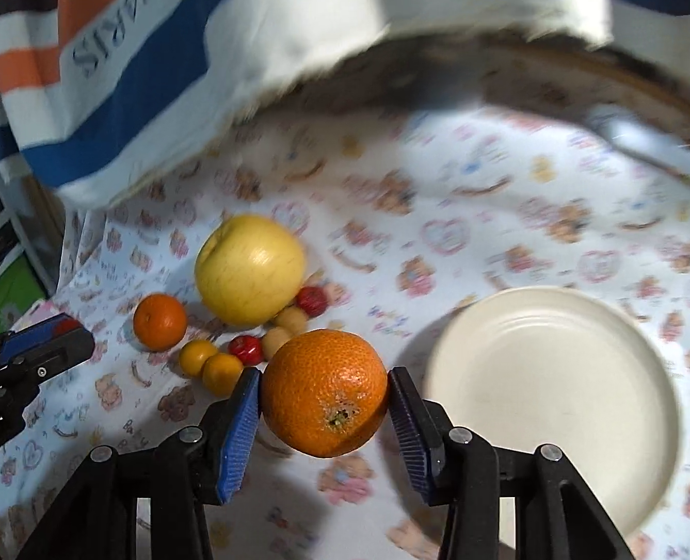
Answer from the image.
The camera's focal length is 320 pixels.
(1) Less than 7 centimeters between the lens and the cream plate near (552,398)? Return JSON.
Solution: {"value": false}
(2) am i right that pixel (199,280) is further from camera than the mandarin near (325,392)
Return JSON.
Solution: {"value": true}
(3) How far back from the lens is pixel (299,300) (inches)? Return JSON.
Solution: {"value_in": 9}
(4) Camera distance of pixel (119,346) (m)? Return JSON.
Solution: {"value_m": 0.24}
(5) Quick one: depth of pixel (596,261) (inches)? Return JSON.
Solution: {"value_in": 7}
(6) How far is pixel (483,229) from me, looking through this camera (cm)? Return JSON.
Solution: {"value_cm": 21}
